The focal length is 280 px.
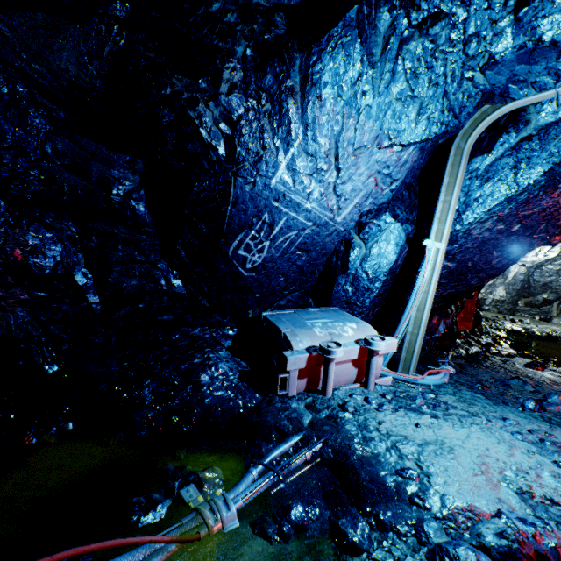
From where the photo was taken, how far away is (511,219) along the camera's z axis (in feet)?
12.7

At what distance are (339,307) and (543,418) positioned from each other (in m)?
2.77

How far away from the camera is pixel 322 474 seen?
217 centimetres

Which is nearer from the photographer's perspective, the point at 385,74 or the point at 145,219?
the point at 385,74

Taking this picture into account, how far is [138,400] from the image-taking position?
108 inches

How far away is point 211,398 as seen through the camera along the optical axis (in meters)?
2.83

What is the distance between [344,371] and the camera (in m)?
3.47

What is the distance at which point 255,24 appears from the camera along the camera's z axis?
2.74m

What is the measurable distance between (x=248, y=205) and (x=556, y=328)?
637 inches

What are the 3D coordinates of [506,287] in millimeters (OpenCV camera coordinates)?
(12114, 400, 15055)

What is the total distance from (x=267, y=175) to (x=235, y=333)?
222 cm

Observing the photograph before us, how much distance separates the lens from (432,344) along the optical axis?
5.94m

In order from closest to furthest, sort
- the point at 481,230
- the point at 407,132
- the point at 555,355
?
the point at 407,132 → the point at 481,230 → the point at 555,355

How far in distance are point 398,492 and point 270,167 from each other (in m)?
3.33

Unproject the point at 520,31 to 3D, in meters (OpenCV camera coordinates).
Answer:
(2.27, -2.36, 2.65)

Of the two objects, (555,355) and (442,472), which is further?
(555,355)

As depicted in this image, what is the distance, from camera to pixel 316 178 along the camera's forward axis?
12.0 feet

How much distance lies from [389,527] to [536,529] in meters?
0.93

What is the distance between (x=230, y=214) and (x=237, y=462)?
2713 mm

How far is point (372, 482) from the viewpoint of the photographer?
6.80 ft

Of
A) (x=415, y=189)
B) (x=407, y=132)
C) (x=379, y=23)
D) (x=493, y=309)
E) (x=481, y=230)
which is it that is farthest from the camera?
(x=493, y=309)

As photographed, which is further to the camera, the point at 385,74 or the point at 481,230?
the point at 481,230

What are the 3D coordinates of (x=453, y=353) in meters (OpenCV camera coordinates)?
(3.70, 1.57, 6.00)
